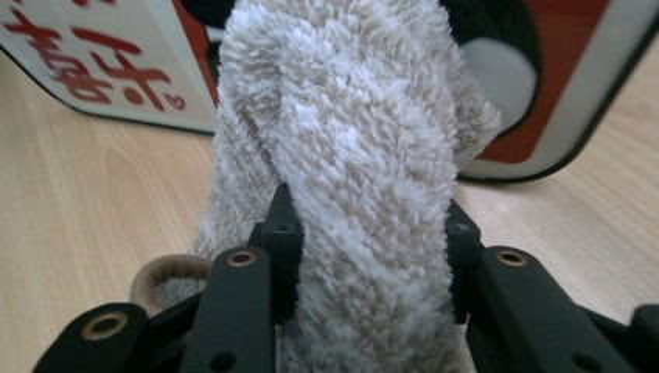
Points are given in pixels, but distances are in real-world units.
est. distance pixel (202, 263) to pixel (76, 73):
0.162 metres.
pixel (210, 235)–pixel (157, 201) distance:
0.082 metres.
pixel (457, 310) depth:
0.078 metres.
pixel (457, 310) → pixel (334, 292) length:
0.030 metres.
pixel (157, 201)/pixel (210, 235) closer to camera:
Pixel (210, 235).
